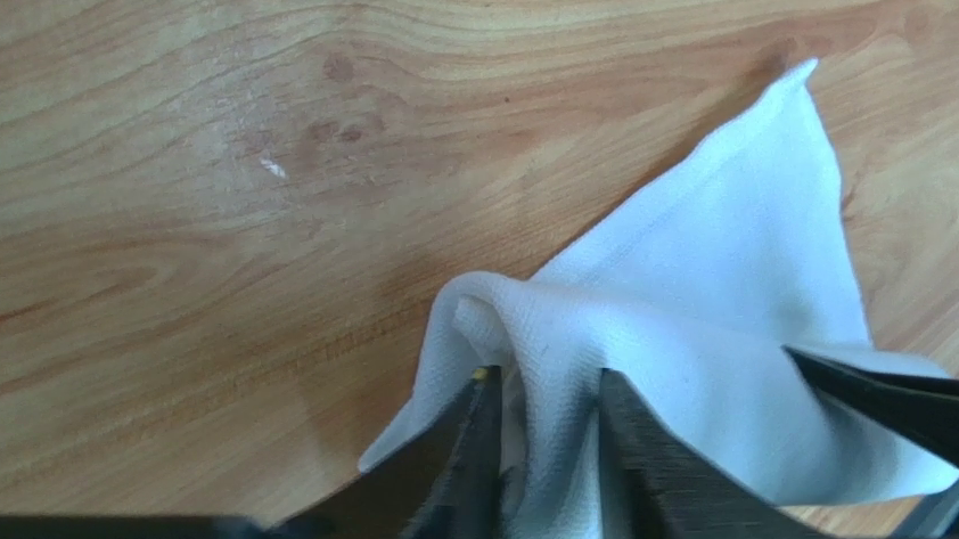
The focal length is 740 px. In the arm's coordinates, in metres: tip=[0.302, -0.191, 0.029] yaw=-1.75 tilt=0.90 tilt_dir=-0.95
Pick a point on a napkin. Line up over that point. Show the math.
Napkin: at (704, 304)
Going straight down, the gripper lands at: (549, 388)
Error right in the picture: about 0.073 m
Error up in the picture: about -0.001 m
Picture right, in the arm's axes = (cos(yaw), sin(yaw)) = (cos(-1.75), sin(-1.75)) = (-0.178, -0.984)
Picture up, in the arm's axes = (-sin(yaw), cos(yaw)) = (0.984, -0.178)
Move = error right * picture right + error up * picture up = 0.073 * (-0.178, -0.984) + (-0.001) * (0.984, -0.178) = (-0.014, -0.072) m
Goal = tip + move = (0.302, -0.191) + (-0.014, -0.072) = (0.288, -0.263) m
Distance to move = sqrt((-0.014)^2 + (-0.072)^2) = 0.073 m
Lined up before moving (within 0.02 m)? 0.073 >= 0.02, so no
